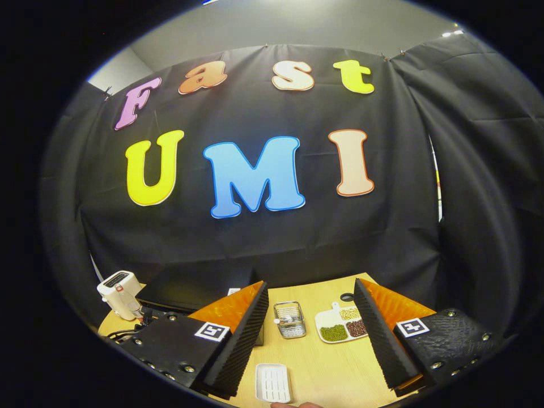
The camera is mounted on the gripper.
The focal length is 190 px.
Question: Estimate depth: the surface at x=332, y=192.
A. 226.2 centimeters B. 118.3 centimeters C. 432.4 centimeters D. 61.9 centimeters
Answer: D

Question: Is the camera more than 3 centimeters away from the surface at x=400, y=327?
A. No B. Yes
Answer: B

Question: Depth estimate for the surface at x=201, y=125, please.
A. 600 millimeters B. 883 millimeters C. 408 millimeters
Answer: A

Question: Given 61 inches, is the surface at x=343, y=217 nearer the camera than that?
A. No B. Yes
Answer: B

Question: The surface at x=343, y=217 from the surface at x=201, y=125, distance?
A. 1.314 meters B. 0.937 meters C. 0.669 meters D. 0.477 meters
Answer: C

